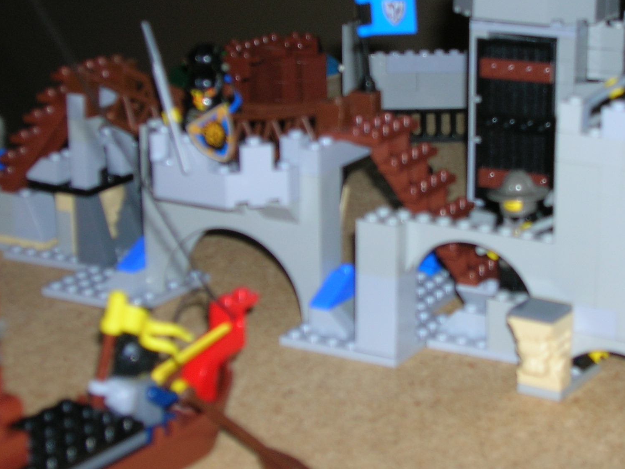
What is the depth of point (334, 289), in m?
0.590
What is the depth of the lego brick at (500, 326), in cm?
57.0
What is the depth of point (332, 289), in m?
0.590
